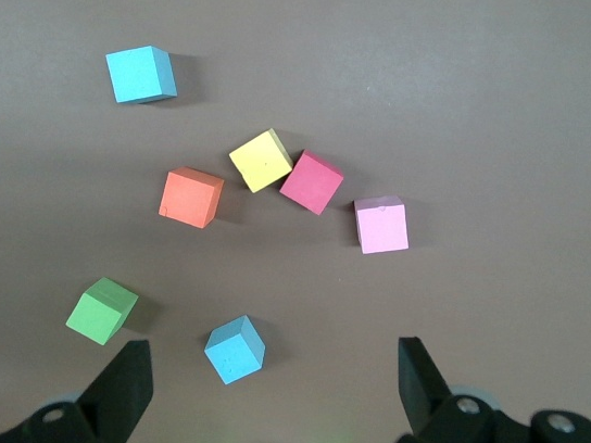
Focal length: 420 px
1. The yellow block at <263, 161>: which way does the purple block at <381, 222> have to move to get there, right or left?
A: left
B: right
A
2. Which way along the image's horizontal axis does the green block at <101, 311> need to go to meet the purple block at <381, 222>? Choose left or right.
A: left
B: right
B
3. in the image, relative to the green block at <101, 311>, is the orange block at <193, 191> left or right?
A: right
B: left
A
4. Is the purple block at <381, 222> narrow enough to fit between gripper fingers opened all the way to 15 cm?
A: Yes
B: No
A
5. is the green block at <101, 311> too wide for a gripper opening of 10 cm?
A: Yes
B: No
B
